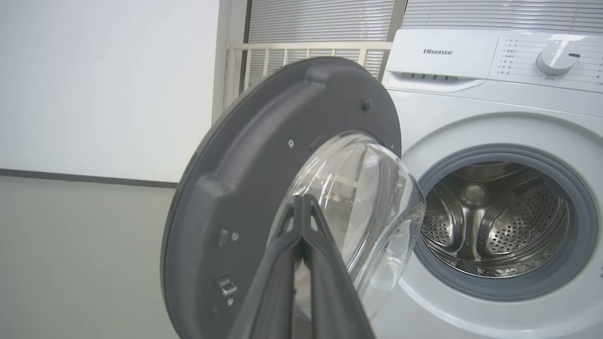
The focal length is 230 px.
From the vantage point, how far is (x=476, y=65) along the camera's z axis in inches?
16.21

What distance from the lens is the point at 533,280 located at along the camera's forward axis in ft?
1.376

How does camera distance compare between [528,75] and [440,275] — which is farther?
[440,275]

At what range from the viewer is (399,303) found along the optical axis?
0.553m

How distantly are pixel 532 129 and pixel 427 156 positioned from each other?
0.177 m

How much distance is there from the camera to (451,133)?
1.508 feet

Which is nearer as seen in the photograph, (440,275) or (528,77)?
(528,77)

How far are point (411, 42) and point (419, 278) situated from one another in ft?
1.722

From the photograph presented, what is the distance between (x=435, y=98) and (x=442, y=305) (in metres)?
0.458

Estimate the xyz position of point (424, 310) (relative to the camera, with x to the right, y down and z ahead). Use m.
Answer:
(0.286, 0.344, 0.526)

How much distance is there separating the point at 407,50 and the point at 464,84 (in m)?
0.131

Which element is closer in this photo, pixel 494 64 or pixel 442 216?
pixel 494 64

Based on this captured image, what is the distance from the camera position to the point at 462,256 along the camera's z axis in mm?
522

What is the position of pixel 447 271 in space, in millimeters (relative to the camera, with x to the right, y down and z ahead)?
(325, 241, 504)

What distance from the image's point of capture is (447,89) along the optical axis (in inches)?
17.32

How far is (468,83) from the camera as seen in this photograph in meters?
0.425

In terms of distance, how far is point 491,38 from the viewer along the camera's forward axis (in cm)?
40.0

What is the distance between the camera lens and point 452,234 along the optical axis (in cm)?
54.3

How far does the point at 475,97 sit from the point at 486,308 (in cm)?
43.8

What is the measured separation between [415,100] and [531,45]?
20.1 centimetres

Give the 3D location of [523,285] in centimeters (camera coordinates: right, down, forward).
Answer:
(43.6, 24.0, 42.8)
